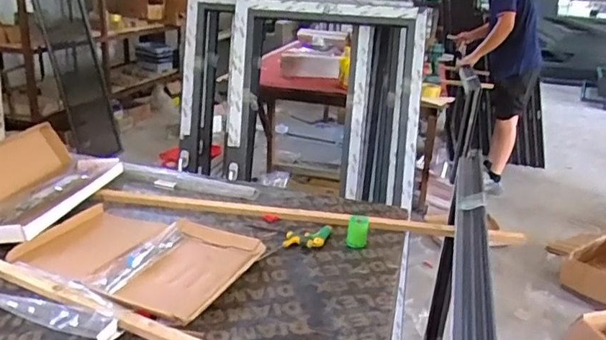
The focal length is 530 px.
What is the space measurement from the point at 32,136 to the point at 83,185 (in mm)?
233

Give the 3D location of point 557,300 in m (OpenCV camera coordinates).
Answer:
(1.208, 0.621, 2.485)

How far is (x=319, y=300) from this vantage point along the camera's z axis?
989 mm

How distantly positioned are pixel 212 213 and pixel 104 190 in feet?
0.965

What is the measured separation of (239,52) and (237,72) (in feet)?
0.272

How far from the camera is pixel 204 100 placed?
233.7 centimetres

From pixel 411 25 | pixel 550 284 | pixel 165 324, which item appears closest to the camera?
pixel 165 324

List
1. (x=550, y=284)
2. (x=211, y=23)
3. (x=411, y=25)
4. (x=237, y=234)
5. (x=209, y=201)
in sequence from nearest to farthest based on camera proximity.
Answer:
(x=237, y=234) → (x=209, y=201) → (x=411, y=25) → (x=211, y=23) → (x=550, y=284)

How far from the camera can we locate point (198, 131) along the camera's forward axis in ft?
7.489

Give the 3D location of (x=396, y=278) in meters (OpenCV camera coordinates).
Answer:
(0.191, 0.222, 1.076)

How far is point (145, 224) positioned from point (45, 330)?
1.218 feet

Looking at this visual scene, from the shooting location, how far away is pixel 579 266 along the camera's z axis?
251.9 centimetres

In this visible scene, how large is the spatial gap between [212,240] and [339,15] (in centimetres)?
126.3

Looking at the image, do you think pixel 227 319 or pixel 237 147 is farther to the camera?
pixel 237 147

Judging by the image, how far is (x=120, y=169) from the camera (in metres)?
1.464

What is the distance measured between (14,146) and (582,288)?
2455 mm

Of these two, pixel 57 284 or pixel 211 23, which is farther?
pixel 211 23

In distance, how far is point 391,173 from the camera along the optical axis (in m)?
2.305

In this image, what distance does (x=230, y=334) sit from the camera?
878 millimetres

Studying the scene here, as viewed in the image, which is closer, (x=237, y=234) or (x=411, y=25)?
(x=237, y=234)

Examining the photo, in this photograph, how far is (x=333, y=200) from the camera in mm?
1387

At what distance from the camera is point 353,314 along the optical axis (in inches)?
37.61

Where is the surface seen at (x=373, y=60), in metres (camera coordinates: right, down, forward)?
(0.283, -0.441, 2.113)
